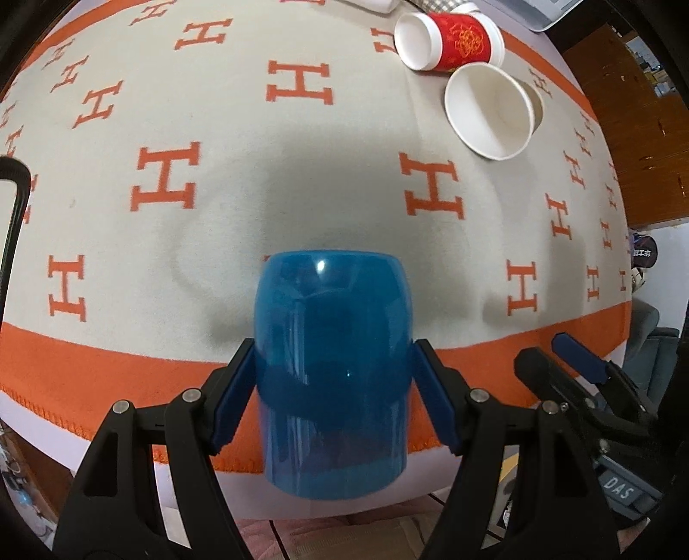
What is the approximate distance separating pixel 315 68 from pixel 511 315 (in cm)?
26.1

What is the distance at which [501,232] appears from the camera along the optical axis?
191 millimetres

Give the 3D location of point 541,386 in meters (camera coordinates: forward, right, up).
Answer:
(0.101, 0.109, -0.062)

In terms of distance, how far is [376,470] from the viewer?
0.09m

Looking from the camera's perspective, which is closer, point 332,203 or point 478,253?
point 332,203

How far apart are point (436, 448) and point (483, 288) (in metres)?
0.13

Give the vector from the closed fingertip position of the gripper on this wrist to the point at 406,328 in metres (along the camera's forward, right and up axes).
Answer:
(-0.017, 0.031, 0.010)

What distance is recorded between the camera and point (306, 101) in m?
0.16

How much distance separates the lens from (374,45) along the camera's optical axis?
18.0cm

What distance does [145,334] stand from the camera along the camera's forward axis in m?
0.13

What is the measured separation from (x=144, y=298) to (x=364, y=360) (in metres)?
0.14

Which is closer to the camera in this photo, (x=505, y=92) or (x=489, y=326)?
(x=505, y=92)

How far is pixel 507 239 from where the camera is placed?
192 millimetres

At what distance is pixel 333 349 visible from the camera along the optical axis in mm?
97

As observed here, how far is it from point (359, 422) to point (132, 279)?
154 mm

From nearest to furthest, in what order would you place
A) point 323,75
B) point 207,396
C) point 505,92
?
point 207,396 < point 505,92 < point 323,75

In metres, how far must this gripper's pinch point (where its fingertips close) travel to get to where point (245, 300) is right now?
0.06

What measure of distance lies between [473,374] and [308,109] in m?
0.23

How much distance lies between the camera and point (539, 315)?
0.652ft

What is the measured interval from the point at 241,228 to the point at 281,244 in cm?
2.6

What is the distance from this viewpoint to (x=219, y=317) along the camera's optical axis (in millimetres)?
143

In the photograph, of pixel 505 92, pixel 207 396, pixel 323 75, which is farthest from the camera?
pixel 323 75

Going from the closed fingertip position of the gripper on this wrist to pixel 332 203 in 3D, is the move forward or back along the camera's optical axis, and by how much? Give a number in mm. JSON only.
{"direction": "forward", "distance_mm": 31}

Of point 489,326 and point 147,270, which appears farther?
point 489,326

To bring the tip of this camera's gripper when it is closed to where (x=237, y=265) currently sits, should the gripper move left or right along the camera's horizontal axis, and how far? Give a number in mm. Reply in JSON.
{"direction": "left", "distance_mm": 58}

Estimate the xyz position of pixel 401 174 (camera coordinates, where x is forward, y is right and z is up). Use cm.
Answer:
(17.3, 4.5, 6.8)

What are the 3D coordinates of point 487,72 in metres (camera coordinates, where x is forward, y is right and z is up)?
(0.130, 0.110, 0.147)
